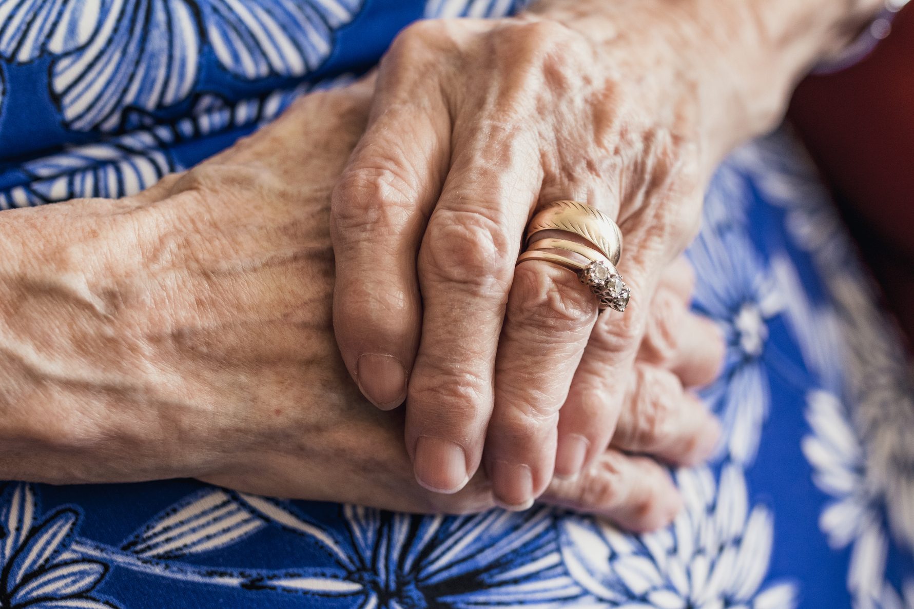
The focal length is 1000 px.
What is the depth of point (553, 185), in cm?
23.4
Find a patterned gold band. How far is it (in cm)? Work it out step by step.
Position in the image: (580, 226)
Opposite edges: (538, 211), (621, 240)
Span in pixels = √((621 − 538)² + (240 − 211)²) = 88 px
True span ≈ 2.0 cm
Depth = focal length × true span / span in pixels = 1000 × 2.0 / 88 = 22.7 cm
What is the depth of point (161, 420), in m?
0.210
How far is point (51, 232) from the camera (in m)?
0.209
